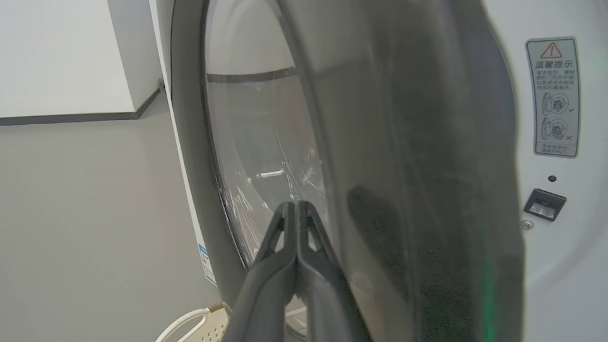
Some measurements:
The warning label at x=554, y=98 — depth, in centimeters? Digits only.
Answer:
19.3
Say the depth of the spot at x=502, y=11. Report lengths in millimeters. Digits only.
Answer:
188
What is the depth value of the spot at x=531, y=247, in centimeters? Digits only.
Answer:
23.7
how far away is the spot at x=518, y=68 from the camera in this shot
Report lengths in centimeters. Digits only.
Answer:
19.8
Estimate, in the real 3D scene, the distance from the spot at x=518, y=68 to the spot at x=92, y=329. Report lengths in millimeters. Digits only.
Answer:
765
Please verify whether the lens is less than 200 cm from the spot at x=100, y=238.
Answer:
yes
